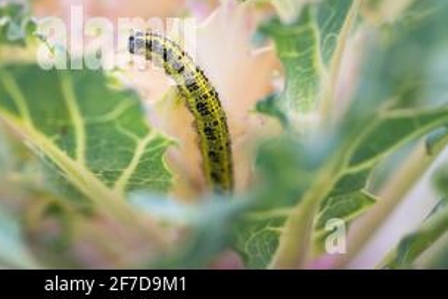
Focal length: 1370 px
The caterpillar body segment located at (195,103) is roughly 0.5 cm across.
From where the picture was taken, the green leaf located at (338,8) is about 22.4 cm away.
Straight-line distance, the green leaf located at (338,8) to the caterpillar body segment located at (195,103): 2.9 cm.
